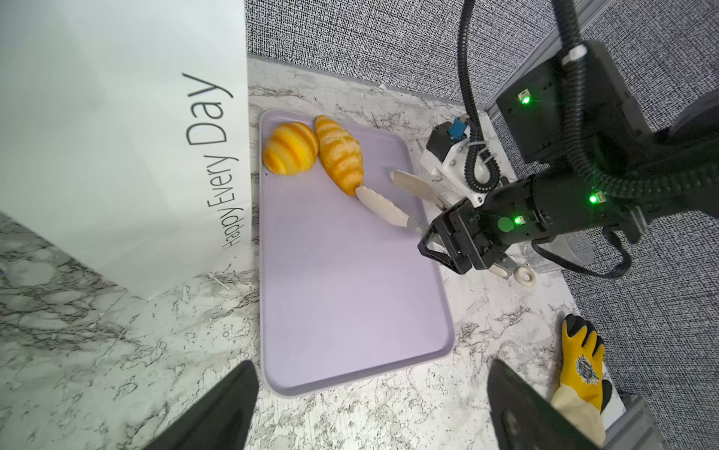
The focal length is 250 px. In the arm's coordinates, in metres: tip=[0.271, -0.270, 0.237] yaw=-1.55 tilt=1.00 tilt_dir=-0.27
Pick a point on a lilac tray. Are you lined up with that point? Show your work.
Lilac tray: pixel (350, 280)
Going straight down, the gripper lands at: (283, 371)
Error right in the image ≈ 0.075 m
Error up in the image ≈ 0.104 m
Image right, in the arm's axes = (cos(yaw), sin(yaw)) = (cos(-1.55), sin(-1.55)) = (0.021, -1.000)
Image up, in the arm's axes = (-sin(yaw), cos(yaw)) = (1.000, 0.021)
Move = error right · image right + error up · image up = 0.075 · (0.021, -1.000) + 0.104 · (1.000, 0.021) = (0.106, -0.073) m
New position = tip + move = (0.271, -0.270) + (0.106, -0.073) = (0.377, -0.343) m
Length of the move = √(0.106² + (-0.073)²) = 0.129 m
Lined up (within 0.02 m)? 0.129 ≥ 0.02, so no
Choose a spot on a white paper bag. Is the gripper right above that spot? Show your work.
White paper bag: pixel (116, 136)
Going straight down, the gripper lands at: (283, 371)
Error right in the image ≈ -0.115 m
Error up in the image ≈ 0.092 m
Image right, in the arm's axes = (cos(yaw), sin(yaw)) = (cos(-1.55), sin(-1.55)) = (0.021, -1.000)
Image up, in the arm's axes = (-sin(yaw), cos(yaw)) = (1.000, 0.021)
Move = error right · image right + error up · image up = -0.115 · (0.021, -1.000) + 0.092 · (1.000, 0.021) = (0.090, 0.117) m
New position = tip + move = (0.271, -0.270) + (0.090, 0.117) = (0.361, -0.153) m
Length of the move = √(0.090² + 0.117²) = 0.148 m
Lined up (within 0.02 m)? 0.148 ≥ 0.02, so no
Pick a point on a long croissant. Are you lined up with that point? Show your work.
Long croissant: pixel (340, 154)
Going straight down, the gripper lands at: (283, 371)
Error right in the image ≈ 0.037 m
Error up in the image ≈ 0.268 m
Image right, in the arm's axes = (cos(yaw), sin(yaw)) = (cos(-1.55), sin(-1.55)) = (0.021, -1.000)
Image up, in the arm's axes = (-sin(yaw), cos(yaw)) = (1.000, 0.021)
Move = error right · image right + error up · image up = 0.037 · (0.021, -1.000) + 0.268 · (1.000, 0.021) = (0.269, -0.031) m
New position = tip + move = (0.271, -0.270) + (0.269, -0.031) = (0.540, -0.301) m
Length of the move = √(0.269² + (-0.031)²) = 0.271 m
Lined up (within 0.02 m)? 0.271 ≥ 0.02, so no
